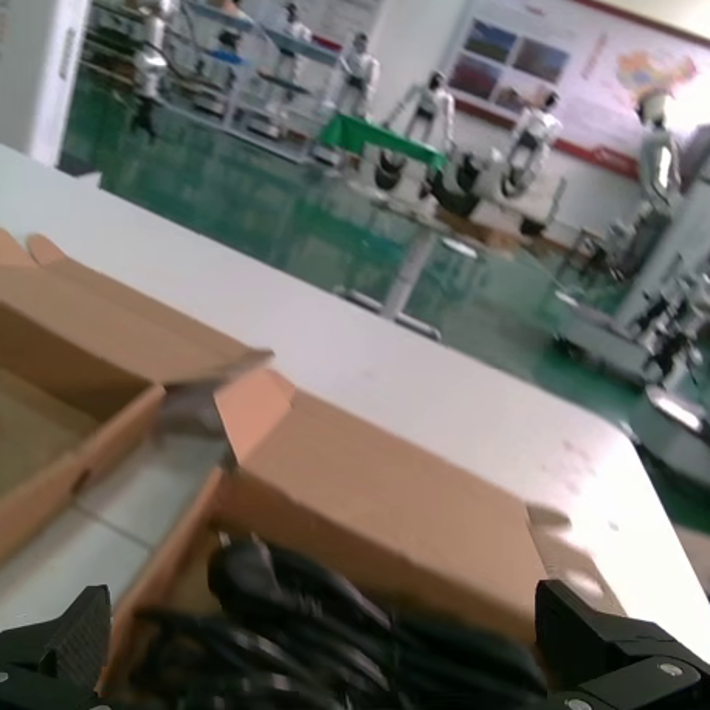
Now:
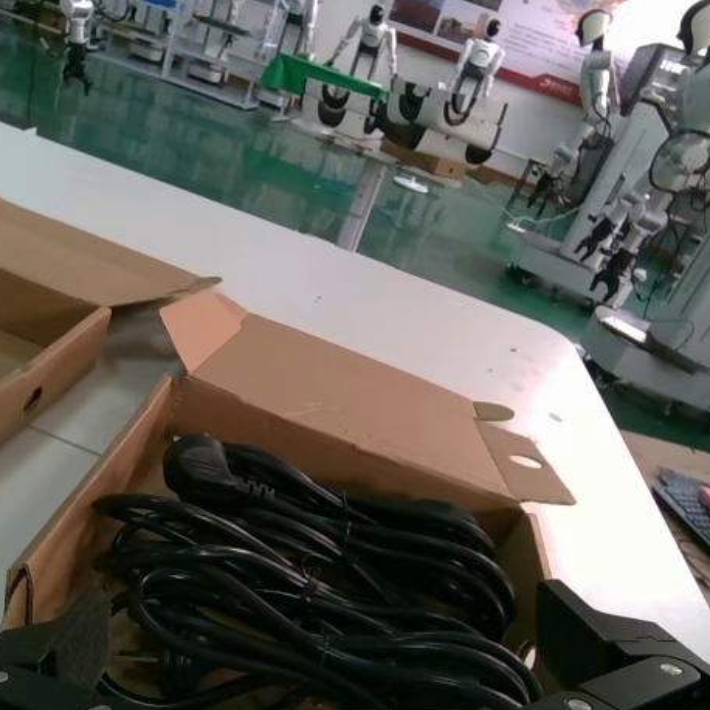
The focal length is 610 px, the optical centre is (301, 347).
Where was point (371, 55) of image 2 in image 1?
[427, 118]
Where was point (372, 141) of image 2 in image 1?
[426, 207]
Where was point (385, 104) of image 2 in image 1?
[441, 173]
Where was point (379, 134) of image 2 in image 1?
[432, 200]
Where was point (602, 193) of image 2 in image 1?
[657, 269]
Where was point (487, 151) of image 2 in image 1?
[542, 225]
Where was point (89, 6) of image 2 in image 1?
[161, 64]
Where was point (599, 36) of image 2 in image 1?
[659, 115]
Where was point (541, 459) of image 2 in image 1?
[601, 580]
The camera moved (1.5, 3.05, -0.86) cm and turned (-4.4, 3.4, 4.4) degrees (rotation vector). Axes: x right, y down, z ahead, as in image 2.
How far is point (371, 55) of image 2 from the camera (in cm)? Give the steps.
Same point in image 1: (427, 118)
Lens distortion: small
Without the rotation = (427, 118) rotated by (4.4, -3.4, -4.4) degrees = (373, 58)
Parallax in y = 58 - 55 = 3 px, too small to triangulate
Depth ≈ 413.2 cm
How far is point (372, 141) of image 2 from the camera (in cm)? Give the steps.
Same point in image 1: (426, 207)
Lens distortion: small
Without the rotation = (426, 207) rotated by (4.4, -3.4, -4.4) degrees = (378, 150)
Parallax in y = 150 - 141 = 9 px, too small to triangulate
Depth ≈ 170.8 cm
